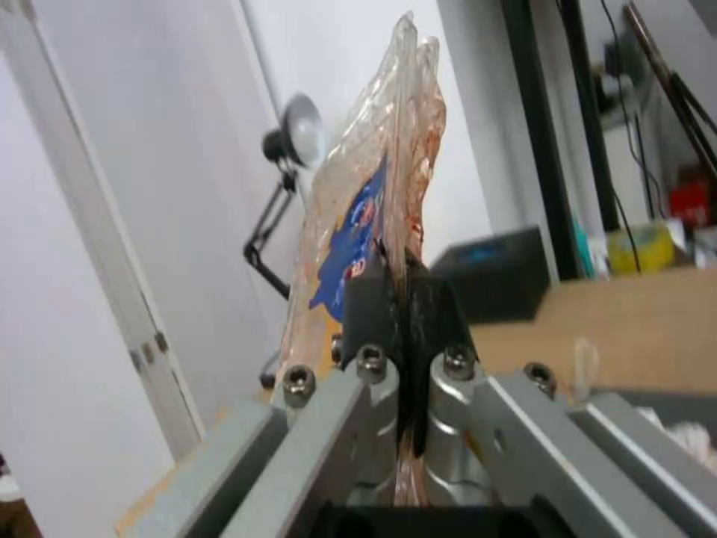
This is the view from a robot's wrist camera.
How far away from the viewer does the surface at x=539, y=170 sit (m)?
Estimated at 0.79 meters.
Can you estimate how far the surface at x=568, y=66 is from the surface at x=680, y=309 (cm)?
83 centimeters
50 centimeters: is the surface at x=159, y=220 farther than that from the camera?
Yes.
